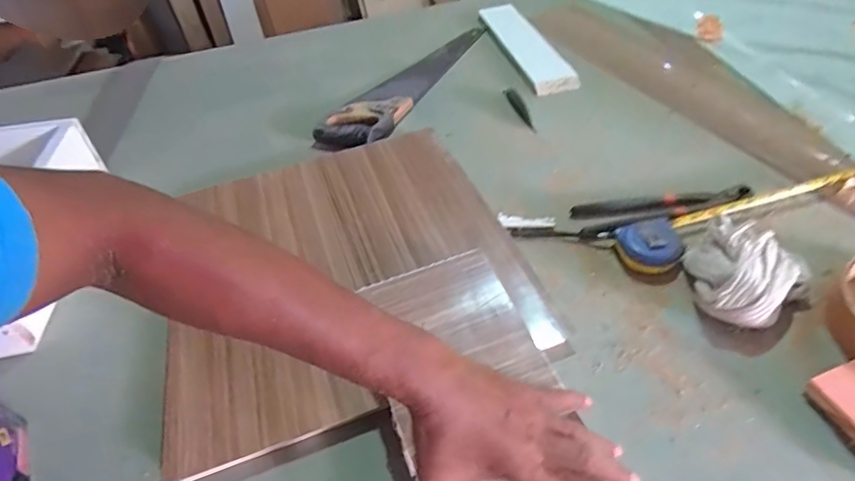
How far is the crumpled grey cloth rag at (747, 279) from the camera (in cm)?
53.3
